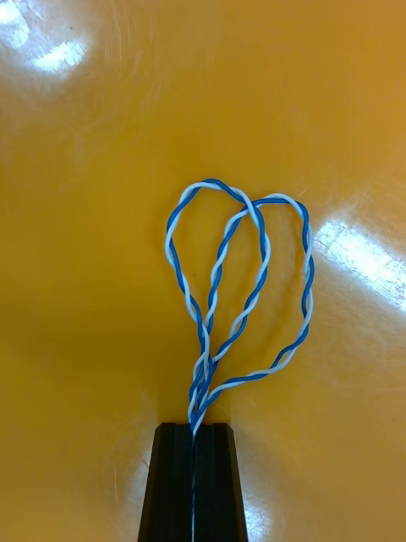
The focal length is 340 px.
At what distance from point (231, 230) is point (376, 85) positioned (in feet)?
0.16

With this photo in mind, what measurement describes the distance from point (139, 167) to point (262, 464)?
98 mm

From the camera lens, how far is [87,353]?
0.10 m

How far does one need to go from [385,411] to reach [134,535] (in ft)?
0.30

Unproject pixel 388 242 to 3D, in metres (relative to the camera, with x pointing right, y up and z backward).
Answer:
(0.052, 0.008, -0.090)

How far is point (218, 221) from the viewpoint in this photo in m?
0.09

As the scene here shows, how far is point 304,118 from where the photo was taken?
82 millimetres

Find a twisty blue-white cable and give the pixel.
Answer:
(204, 360)

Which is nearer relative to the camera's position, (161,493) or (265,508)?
(161,493)

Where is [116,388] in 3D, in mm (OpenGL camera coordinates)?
(-24, -35, -99)

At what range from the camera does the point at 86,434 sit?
0.337 ft

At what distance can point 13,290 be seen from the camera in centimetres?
9.1

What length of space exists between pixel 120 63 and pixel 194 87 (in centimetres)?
1.8

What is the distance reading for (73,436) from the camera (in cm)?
10.3

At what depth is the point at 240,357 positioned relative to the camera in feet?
0.32

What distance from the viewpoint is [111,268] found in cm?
9.0
